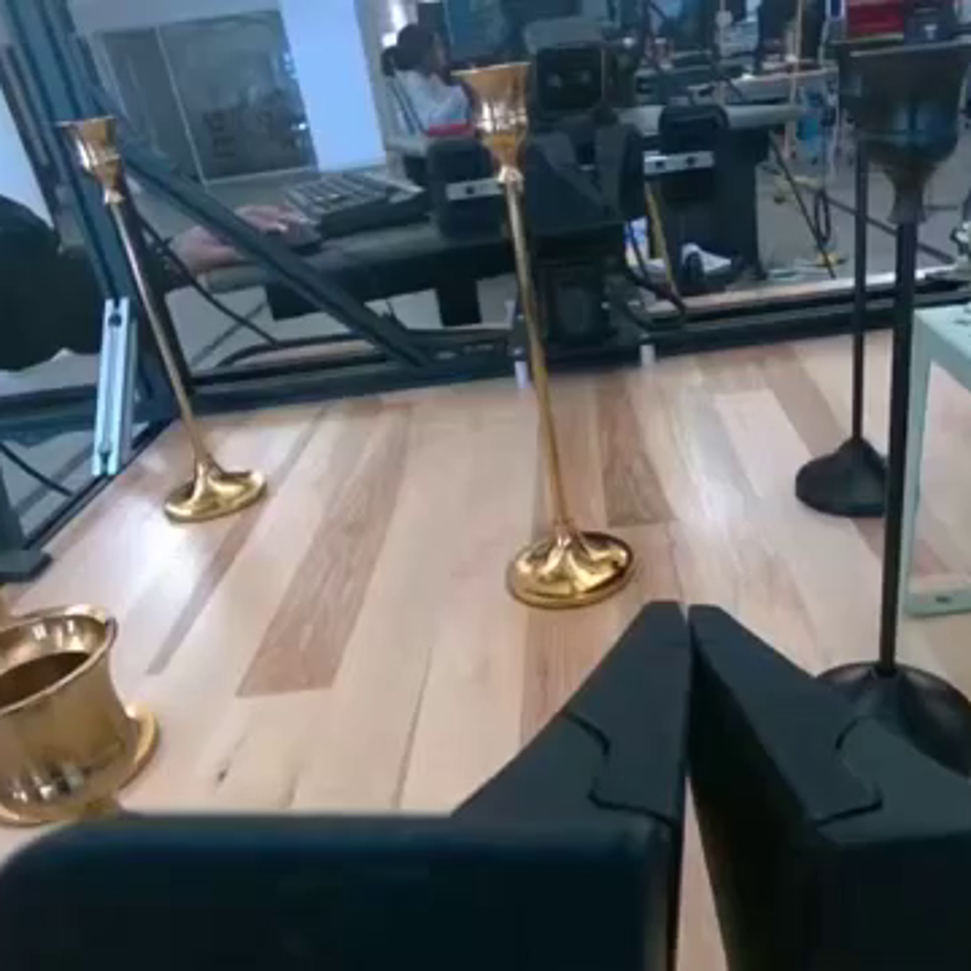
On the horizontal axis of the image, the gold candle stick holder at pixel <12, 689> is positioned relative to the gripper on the left.
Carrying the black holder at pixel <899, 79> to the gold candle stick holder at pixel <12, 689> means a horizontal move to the left in the frame.
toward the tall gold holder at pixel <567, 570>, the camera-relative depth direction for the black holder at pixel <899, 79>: farther
